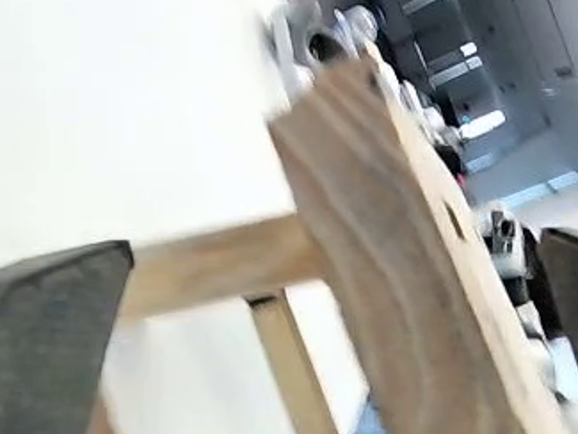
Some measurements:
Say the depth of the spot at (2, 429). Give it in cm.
approx. 6.2 centimetres
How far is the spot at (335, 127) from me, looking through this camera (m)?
approx. 0.107 metres
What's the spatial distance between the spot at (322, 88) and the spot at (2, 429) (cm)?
approx. 7.9 centimetres
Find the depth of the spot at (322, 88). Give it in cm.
approx. 10.8 centimetres
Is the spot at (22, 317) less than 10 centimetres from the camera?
yep
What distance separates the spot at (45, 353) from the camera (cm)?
approx. 7.0 centimetres
